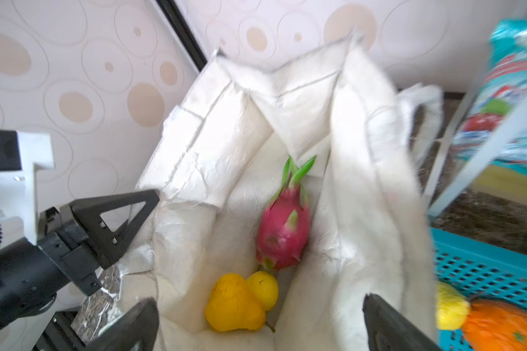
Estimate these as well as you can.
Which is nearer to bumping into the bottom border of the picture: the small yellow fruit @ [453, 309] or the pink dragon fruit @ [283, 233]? the small yellow fruit
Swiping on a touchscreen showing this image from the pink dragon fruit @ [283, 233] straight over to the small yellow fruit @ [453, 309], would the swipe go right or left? right
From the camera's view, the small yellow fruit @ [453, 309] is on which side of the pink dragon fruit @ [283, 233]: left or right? right
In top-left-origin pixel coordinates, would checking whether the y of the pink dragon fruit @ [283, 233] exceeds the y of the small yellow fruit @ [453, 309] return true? no
